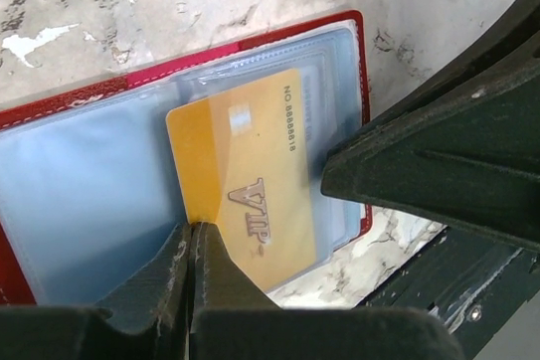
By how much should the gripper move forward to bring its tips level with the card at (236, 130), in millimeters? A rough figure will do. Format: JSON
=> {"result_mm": 28}
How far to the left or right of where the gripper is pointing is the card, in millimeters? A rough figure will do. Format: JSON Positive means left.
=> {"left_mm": -14}
